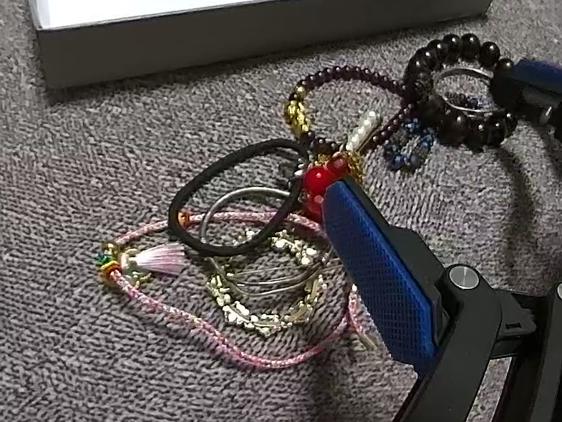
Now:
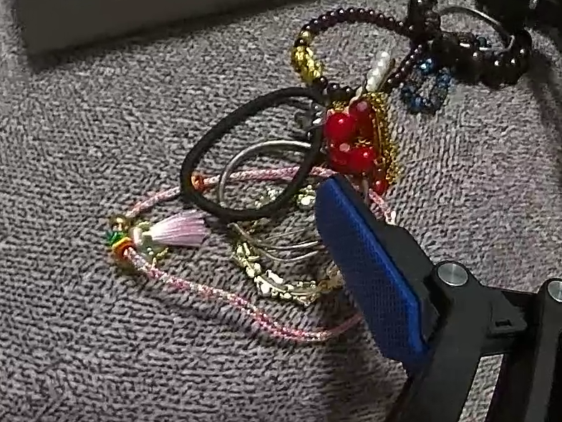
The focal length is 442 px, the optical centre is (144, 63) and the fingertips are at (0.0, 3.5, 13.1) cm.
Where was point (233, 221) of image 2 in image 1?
[210, 255]
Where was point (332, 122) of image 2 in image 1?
[310, 176]
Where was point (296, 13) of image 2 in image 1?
[295, 68]
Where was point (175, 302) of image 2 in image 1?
[151, 321]
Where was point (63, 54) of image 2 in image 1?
[77, 90]
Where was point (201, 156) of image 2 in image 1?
[190, 195]
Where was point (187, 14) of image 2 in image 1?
[194, 62]
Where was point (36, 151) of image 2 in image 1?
[44, 177]
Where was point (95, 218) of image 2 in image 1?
[90, 241]
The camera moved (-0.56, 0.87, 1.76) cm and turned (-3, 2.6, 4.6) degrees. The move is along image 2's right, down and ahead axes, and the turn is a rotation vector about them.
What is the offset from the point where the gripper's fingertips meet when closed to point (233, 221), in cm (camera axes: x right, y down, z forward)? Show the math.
Match in image 1: (210, 255)
Lens distortion: noticeable, but triangulation still works here
With the camera's turn undone = (210, 255) rotated by (3, -2.6, -4.6) degrees = (202, 222)
Parallax in x = 202 - 233 = -31 px
Pixels from centre = 202 - 144 = 58 px
Depth = (focal length · move right - pixels from centre · move ahead) / parallax = (442 · (-0.56) - 58 · 1.76) / (-31) = (-247.52 - 102.08) / (-31) = -349.6 / (-31) = 11.3 cm
Right of the camera ≈ 2.4 cm
Down from the camera ≈ 4.3 cm
Offset = (right, down, depth) - fingertips = (2.4, 4.3, 11.3) - (0.0, 3.5, 13.1) = (2.4, 0.8, -1.8) cm
Between the fingers? maybe
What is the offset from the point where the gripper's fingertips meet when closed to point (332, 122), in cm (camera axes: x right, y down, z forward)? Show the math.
Match in image 1: (310, 176)
Lens distortion: noticeable, but triangulation still works here
With the camera's turn undone = (310, 176) rotated by (3, -2.6, -4.6) degrees = (293, 138)
Parallax in x = 293 - 332 = -39 px
Pixels from centre = 293 - 144 = 149 px
Depth = (focal length · move right - pixels from centre · move ahead) / parallax = (442 · (-0.56) - 149 · 1.76) / (-39) = (-247.52 - 262.24) / (-39) = -509.76 / (-39) = 13.1 cm
Right of the camera ≈ 6.0 cm
Down from the camera ≈ 1.9 cm
Offset = (right, down, depth) - fingertips = (6.0, 1.9, 13.1) - (0.0, 3.5, 13.1) = (6.0, -1.6, 0.0) cm
Between the fingers? no
